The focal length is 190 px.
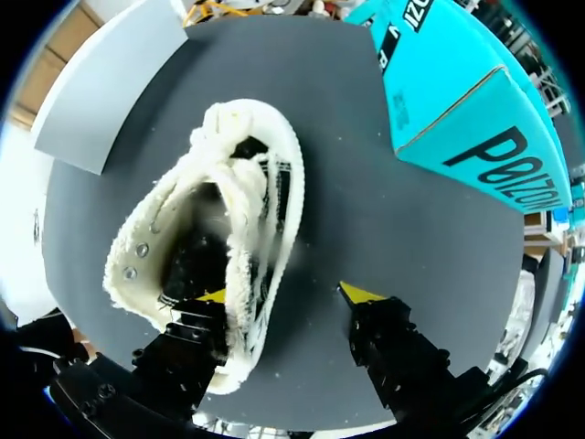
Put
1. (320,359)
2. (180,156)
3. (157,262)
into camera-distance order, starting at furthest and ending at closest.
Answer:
(180,156)
(320,359)
(157,262)

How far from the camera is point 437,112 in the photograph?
0.321 ft

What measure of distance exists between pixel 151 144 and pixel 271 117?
172 millimetres

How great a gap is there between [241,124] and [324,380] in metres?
0.248

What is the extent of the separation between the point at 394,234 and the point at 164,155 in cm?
26.4

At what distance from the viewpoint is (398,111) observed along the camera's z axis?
15.9 cm

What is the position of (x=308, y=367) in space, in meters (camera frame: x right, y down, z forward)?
(0.017, 0.157, 0.158)

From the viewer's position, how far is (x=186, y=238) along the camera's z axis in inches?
4.40

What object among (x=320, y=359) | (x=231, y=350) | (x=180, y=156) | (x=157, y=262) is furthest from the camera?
(x=180, y=156)

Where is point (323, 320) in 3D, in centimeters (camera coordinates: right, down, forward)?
(2.9, 9.8, 16.4)

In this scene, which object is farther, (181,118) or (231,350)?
(181,118)

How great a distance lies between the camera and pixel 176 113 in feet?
0.613

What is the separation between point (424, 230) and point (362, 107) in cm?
15.1

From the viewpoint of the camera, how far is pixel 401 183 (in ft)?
0.575

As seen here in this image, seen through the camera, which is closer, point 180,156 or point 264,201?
point 264,201

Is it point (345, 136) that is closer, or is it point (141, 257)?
point (141, 257)

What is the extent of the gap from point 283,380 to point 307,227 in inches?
6.74

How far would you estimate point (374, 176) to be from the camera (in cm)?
17.6

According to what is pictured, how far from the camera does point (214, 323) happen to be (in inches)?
2.62

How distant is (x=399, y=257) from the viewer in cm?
16.9

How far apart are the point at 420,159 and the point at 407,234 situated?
0.079 m

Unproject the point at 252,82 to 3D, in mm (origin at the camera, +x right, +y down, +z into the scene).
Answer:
(-47, -161, 189)

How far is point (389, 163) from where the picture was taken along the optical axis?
177mm
